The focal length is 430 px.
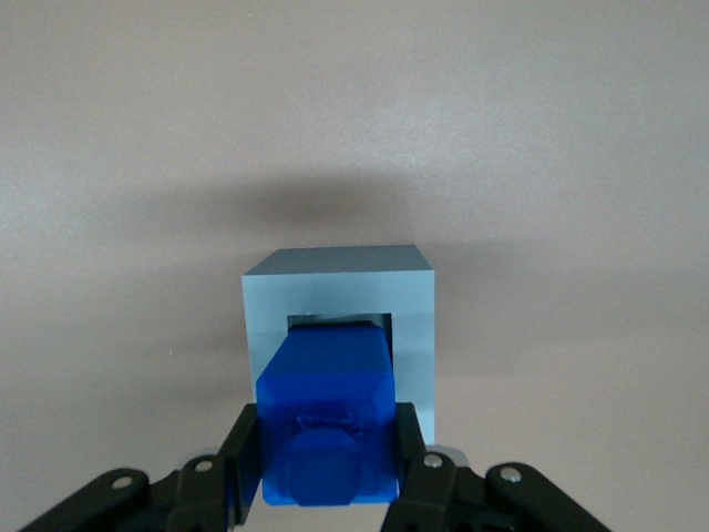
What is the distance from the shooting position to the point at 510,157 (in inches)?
10.37

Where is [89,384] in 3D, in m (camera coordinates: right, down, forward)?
(-0.186, 0.081, 0.291)

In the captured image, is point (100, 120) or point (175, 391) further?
point (175, 391)

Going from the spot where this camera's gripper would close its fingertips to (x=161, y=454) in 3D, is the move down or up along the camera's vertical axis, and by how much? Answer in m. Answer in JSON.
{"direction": "down", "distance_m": 0.080}

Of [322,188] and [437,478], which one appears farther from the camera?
[322,188]

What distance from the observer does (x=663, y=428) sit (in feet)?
0.952

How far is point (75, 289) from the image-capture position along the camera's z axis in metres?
0.281

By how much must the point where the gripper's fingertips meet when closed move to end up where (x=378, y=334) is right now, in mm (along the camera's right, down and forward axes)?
(18, -24, 30)

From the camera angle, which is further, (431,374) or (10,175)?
(10,175)

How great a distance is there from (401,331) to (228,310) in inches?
5.24

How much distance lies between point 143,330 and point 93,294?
4.0 cm

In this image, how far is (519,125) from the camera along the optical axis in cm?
26.0

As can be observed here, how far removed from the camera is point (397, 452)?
0.429ft

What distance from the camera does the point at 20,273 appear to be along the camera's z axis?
0.917ft

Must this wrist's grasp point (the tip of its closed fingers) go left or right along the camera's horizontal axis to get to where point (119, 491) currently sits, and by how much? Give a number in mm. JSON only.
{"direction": "left", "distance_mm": 45}

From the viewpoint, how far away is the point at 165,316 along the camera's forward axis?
28.3 centimetres

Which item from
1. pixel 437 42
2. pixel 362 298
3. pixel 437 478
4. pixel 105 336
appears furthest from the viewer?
pixel 105 336

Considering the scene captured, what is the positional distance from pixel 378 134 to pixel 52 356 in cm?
26.4

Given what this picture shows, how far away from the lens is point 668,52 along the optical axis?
25.3 cm

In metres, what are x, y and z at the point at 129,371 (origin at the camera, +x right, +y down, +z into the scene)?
(-0.157, 0.072, 0.289)

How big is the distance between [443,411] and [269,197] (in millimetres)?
183

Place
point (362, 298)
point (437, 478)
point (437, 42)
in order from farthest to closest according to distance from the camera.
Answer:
point (437, 42) > point (362, 298) > point (437, 478)

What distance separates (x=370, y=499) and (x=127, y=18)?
0.291m

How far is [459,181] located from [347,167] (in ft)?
0.230

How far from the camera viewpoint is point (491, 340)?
0.925ft

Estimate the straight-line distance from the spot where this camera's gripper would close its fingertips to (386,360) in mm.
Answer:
28

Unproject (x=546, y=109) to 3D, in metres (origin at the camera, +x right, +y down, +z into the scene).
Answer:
(0.114, -0.096, 0.259)
